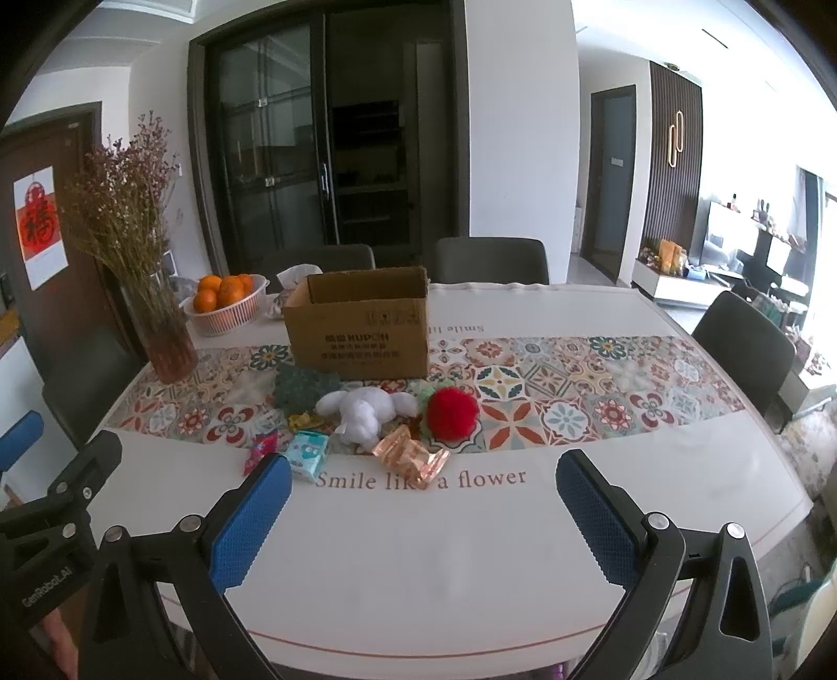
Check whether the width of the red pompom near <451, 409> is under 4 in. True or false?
true
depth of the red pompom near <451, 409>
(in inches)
About 17 in.
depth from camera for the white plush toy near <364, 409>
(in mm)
That's 409 mm.
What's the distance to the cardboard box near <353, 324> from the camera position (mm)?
487 mm or so.
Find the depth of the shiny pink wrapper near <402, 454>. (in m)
Somewhere near 0.39 m.
